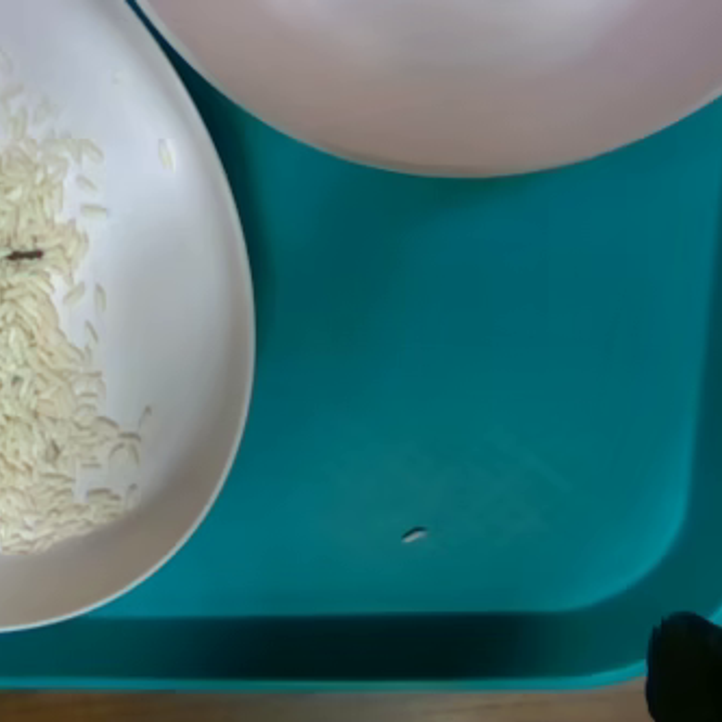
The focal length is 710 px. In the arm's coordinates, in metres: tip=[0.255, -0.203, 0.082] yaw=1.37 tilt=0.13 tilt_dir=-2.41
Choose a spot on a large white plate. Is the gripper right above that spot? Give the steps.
Large white plate: at (168, 256)
Going straight down, the gripper lands at: (350, 398)
Error right in the picture: about -0.042 m
Error up in the picture: about 0.035 m
Picture right, in the arm's axes = (cos(yaw), sin(yaw)) = (cos(1.37), sin(1.37)) = (0.199, 0.980)
Picture up, in the arm's axes = (-sin(yaw), cos(yaw)) = (-0.980, 0.199)
Move = error right * picture right + error up * picture up = -0.042 * (0.199, 0.980) + 0.035 * (-0.980, 0.199) = (-0.043, -0.034) m
Target = tip + move = (0.255, -0.203) + (-0.043, -0.034) = (0.212, -0.237) m
Distance to move = sqrt((-0.043)^2 + (-0.034)^2) = 0.055 m
Lined up (within 0.02 m)? 0.055 >= 0.02, so no
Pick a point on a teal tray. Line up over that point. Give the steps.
Teal tray: at (538, 332)
Going straight down, the gripper lands at: (350, 398)
Error right in the picture: about 0.044 m
Error up in the picture: about 0.019 m
Picture right, in the arm's axes = (cos(yaw), sin(yaw)) = (cos(1.37), sin(1.37)) = (0.199, 0.980)
Picture up, in the arm's axes = (-sin(yaw), cos(yaw)) = (-0.980, 0.199)
Move = error right * picture right + error up * picture up = 0.044 * (0.199, 0.980) + 0.019 * (-0.980, 0.199) = (-0.010, 0.047) m
Target = tip + move = (0.255, -0.203) + (-0.010, 0.047) = (0.245, -0.156) m
Distance to move = sqrt((-0.010)^2 + 0.047^2) = 0.048 m
Already lined up (within 0.02 m)? 0.048 >= 0.02, so no
